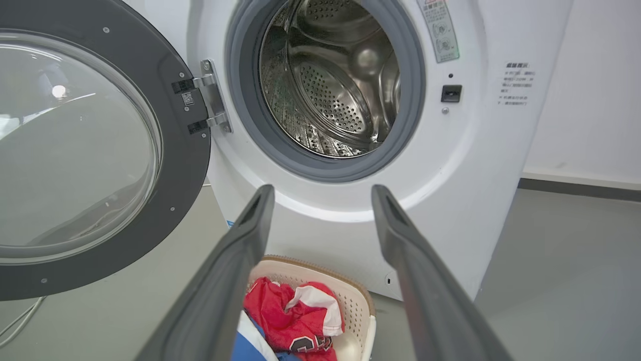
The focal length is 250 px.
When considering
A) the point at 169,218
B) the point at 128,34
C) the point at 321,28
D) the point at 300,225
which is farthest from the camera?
the point at 321,28

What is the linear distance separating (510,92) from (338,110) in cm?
56.7

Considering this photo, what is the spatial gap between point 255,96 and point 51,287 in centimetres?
46.9

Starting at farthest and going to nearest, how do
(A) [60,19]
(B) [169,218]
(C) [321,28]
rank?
(C) [321,28] > (B) [169,218] > (A) [60,19]

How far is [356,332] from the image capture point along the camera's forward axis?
1.650ft

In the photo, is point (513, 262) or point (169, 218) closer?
point (169, 218)

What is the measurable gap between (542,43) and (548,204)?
2.681 feet

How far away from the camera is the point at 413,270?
70 mm

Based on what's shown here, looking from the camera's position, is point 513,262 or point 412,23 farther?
point 513,262

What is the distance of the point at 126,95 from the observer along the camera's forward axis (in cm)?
36.1

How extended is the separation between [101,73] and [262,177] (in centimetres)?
31.7

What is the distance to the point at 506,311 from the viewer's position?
53.9 cm

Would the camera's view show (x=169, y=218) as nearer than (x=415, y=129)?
No

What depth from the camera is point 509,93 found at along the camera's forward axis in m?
0.278

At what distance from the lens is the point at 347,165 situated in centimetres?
45.4

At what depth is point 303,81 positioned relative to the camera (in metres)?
0.806

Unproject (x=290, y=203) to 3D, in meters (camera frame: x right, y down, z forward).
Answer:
(-0.062, 0.056, 0.544)

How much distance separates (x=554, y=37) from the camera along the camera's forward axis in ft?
0.777

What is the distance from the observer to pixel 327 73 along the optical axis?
2.499 ft

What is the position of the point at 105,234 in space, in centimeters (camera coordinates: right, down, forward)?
(-35.1, 9.3, 39.7)

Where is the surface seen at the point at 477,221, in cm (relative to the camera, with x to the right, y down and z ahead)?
(24.7, 6.7, 37.8)

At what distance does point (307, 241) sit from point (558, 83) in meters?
0.868

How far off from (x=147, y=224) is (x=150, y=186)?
0.073 metres
